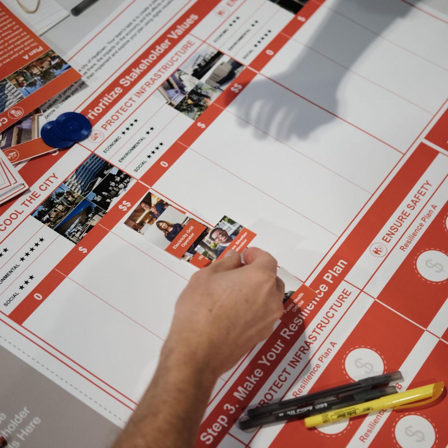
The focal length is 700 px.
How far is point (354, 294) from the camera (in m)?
0.709
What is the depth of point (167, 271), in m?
0.716
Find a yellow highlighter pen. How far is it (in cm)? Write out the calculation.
Position in the image: (381, 404)
Endpoints: (304, 422), (443, 389)
Size in pixels = √((443 - 304)² + (422 - 389)²) = 143 px
True size ≈ 13.4 cm
Depth = focal length × true size / size in pixels = 700 × 13.4 / 143 = 65.6 cm
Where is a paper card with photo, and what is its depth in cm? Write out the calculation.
Position in the image: (175, 232)
Endpoints: (142, 227), (202, 237)
Size in pixels = √((202 - 142)² + (237 - 227)²) = 61 px
True size ≈ 6.2 cm
Depth = focal length × true size / size in pixels = 700 × 6.2 / 61 = 71.1 cm
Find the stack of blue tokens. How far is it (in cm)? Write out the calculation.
Position in the image: (66, 130)
Endpoints: (41, 137), (89, 122)
Size in pixels = √((89 - 41)² + (137 - 122)²) = 50 px
True size ≈ 5.5 cm
Depth = focal length × true size / size in pixels = 700 × 5.5 / 50 = 77.0 cm
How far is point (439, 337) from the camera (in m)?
0.693
